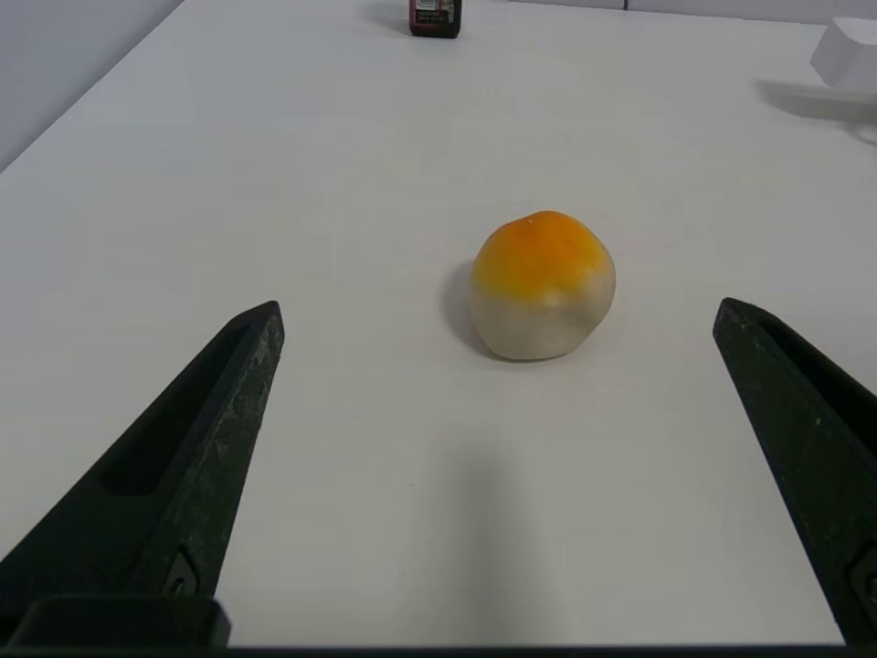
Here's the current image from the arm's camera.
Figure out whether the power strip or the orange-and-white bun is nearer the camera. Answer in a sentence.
Depth-wise, of the orange-and-white bun and the power strip, the nearer is the orange-and-white bun.
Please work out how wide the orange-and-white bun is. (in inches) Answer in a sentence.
The span of the orange-and-white bun from edge to edge is 2.1 inches.
